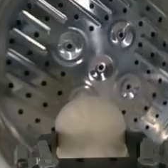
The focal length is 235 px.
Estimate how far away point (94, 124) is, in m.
0.235
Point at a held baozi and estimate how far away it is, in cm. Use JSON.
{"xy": [88, 126], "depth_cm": 23.5}
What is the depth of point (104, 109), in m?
0.240
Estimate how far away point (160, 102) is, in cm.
35.1
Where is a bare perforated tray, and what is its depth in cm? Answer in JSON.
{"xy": [106, 51], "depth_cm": 31.5}
